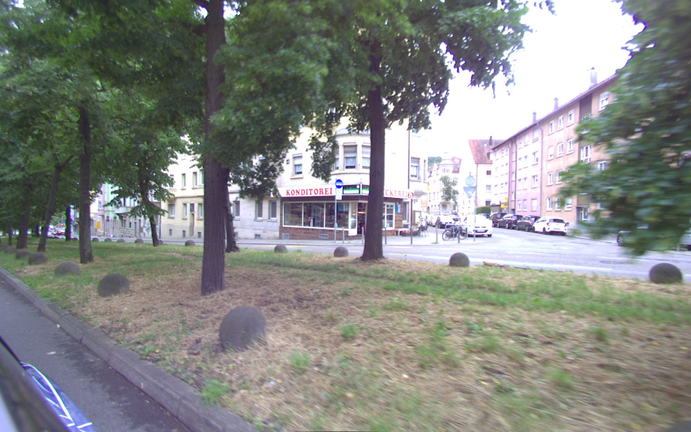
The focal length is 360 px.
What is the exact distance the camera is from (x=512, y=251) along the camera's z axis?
1458 centimetres

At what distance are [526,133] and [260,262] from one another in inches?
1803

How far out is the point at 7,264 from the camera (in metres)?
12.1

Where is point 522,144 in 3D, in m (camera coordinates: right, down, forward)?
(24.11, -8.98, 47.60)

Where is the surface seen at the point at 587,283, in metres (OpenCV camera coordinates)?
(4.08, 1.10, 5.92)

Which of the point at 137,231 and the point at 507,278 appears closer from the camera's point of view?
the point at 507,278

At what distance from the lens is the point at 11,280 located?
869cm

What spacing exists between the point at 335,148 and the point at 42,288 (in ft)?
21.1

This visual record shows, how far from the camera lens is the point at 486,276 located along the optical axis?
6907 mm

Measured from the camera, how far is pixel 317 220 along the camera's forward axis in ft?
84.4

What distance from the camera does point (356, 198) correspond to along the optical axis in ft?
74.8

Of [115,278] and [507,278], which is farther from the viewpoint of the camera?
[115,278]

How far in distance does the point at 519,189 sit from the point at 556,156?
1082 cm

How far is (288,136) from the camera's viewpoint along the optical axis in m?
4.41

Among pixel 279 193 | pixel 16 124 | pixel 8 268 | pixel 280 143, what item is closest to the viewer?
pixel 280 143

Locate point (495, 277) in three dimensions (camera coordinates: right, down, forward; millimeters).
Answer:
(2990, 1180, 6919)

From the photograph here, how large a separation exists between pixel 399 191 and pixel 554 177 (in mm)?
23543

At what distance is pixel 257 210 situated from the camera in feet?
101

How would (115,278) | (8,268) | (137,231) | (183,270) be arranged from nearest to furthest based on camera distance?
1. (115,278)
2. (183,270)
3. (8,268)
4. (137,231)

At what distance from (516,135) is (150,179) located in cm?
4706

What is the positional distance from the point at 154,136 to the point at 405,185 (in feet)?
61.5

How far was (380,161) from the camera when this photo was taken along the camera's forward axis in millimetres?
9313

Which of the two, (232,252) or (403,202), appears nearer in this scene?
(232,252)
